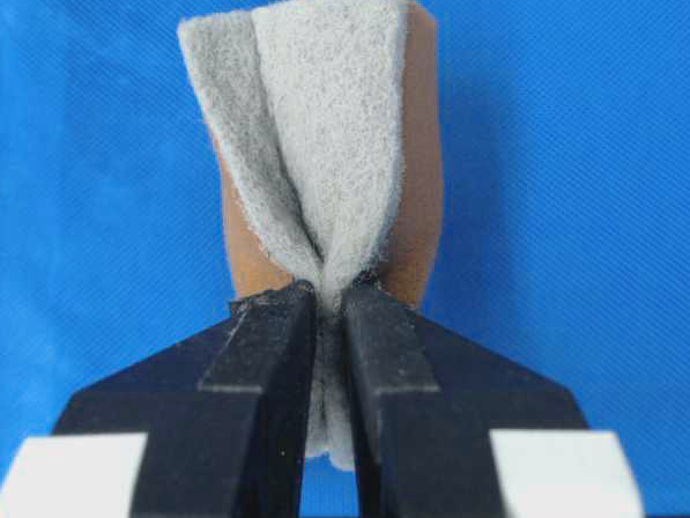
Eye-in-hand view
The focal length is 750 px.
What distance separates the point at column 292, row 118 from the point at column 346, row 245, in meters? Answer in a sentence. Between the point at column 292, row 118 and the point at column 346, row 245, the distance is 0.030 m.
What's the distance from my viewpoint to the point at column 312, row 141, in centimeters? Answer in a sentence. The point at column 312, row 141 is at a depth of 16.0 cm.
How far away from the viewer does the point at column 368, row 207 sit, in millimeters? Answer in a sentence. The camera sees the point at column 368, row 207 at a depth of 155 mm.
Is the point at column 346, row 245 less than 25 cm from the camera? yep
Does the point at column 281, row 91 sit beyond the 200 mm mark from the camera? nope
